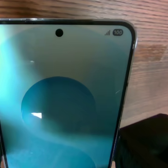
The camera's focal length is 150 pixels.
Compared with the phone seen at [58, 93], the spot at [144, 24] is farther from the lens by 2.4 inches.
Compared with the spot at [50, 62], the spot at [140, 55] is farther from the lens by 3.3 inches.
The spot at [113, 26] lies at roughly 2.6 inches from the camera.
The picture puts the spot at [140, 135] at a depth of 4.8 inches.
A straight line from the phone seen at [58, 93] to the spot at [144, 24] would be 4.1 inches long.
